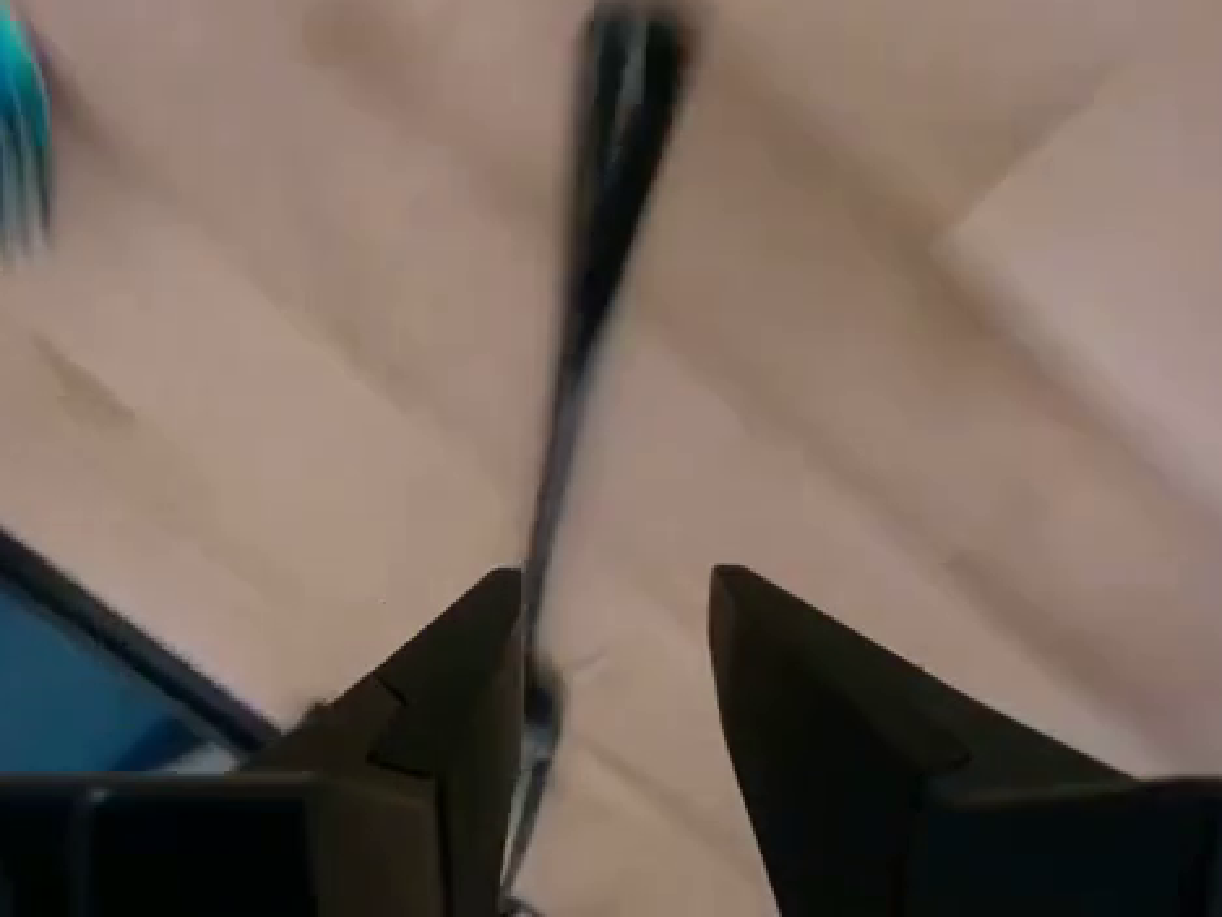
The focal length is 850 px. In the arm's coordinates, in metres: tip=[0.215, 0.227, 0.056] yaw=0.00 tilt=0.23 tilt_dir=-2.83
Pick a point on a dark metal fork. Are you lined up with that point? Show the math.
Dark metal fork: at (592, 319)
Spot straight below the gripper: (671, 416)
Offset right in the picture ≈ -0.016 m
Offset up in the picture ≈ 0.018 m
Picture right, in the arm's axes = (cos(yaw), sin(yaw)) = (cos(0.00), sin(0.00)) = (1.000, 0.000)
Picture up, in the arm's axes = (-sin(yaw), cos(yaw)) = (0.000, 1.000)
Move = offset right · picture right + offset up · picture up = -0.016 · (1.000, 0.000) + 0.018 · (0.000, 1.000) = (-0.016, 0.018) m
Target = tip + move = (0.215, 0.227) + (-0.016, 0.018) = (0.199, 0.245) m
Length of the move = √((-0.016)² + 0.018²) = 0.024 m
Lined up (within 0.02 m)? 0.024 ≥ 0.02, so no
